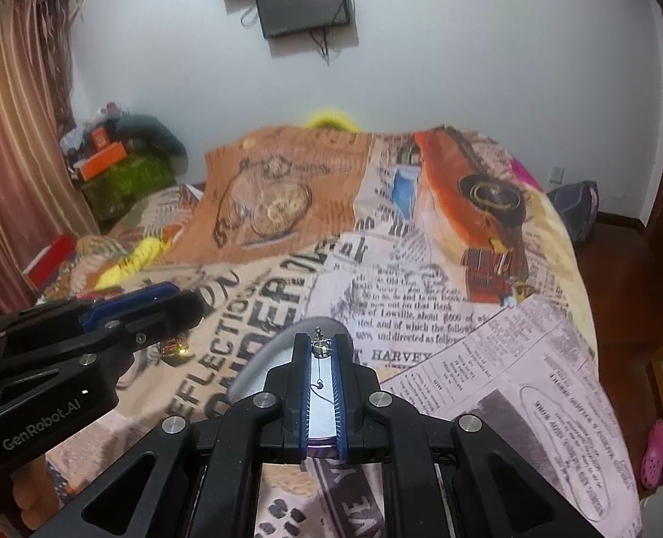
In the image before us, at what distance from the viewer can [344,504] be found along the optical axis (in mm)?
130

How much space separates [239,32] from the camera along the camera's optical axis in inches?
38.73

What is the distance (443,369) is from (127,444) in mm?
252

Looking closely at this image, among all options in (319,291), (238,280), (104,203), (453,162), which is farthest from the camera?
(104,203)

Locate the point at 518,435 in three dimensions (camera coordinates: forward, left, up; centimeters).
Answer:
(13.8, -12.6, -10.9)

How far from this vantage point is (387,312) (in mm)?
245

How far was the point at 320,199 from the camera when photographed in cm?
50.3

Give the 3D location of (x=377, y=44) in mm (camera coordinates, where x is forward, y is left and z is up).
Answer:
(962, -213, 961)

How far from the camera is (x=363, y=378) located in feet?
0.287

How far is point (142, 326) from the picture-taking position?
10.5 centimetres

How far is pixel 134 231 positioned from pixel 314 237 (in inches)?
32.42

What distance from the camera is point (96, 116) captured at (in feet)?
3.440

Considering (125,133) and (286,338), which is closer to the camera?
(286,338)

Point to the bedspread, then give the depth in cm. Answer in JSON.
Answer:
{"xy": [465, 337], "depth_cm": 21.5}

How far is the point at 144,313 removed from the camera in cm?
12.2

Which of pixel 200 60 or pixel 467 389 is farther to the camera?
pixel 200 60

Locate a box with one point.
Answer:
[268, 361]

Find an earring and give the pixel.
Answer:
(319, 348)

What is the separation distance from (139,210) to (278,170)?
0.786 metres

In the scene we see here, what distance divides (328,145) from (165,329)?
642 mm
